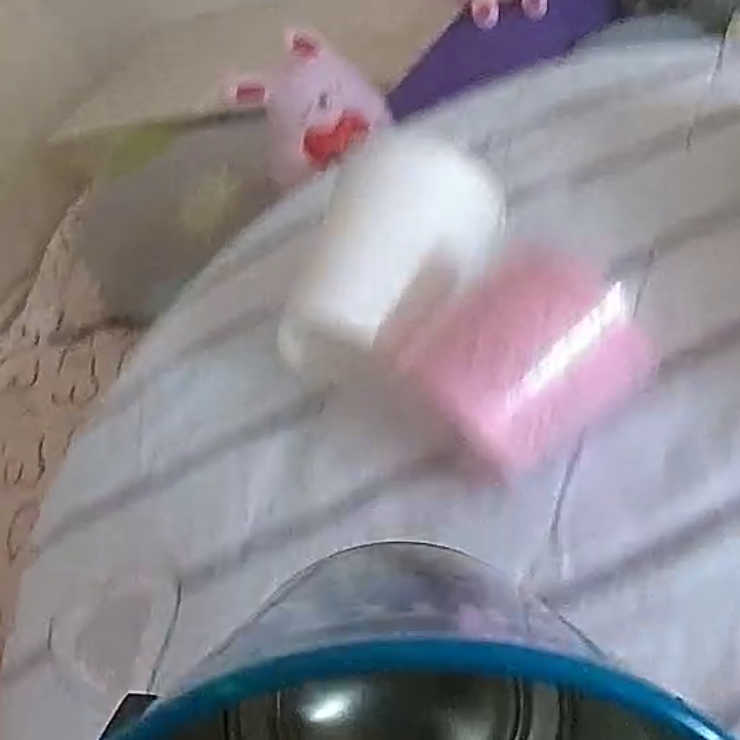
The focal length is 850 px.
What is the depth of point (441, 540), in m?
0.282
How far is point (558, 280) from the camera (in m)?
0.255
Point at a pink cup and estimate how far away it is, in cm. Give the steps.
Location: (540, 346)
Endpoints: (472, 286), (591, 424)
Span in pixels = √((591 − 472)² + (424 − 286)²) = 182 px
Physical span ≈ 5.7 cm
Distance from the camera = focal length × physical span / span in pixels = 850 × 5.7 / 182 = 26.6 cm
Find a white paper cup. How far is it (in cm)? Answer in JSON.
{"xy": [418, 215], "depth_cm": 30.5}
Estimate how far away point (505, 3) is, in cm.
81.6
